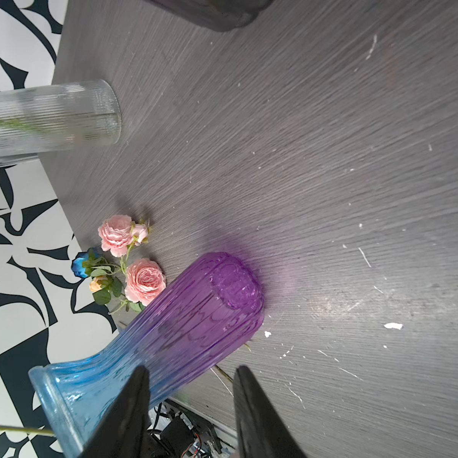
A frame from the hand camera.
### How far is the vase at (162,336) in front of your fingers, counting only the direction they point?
Ignoring sideways offset, the vase at (162,336) is ahead of the fingertips along the gripper's axis by 10.8 cm.

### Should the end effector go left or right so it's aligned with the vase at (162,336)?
Aligning the TCP with the vase at (162,336) requires a shift to the left.

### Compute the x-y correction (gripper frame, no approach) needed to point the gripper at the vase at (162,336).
The sideways and vertical offset from the gripper's axis to the vase at (162,336) is 2.6 cm left and 9.8 cm down.

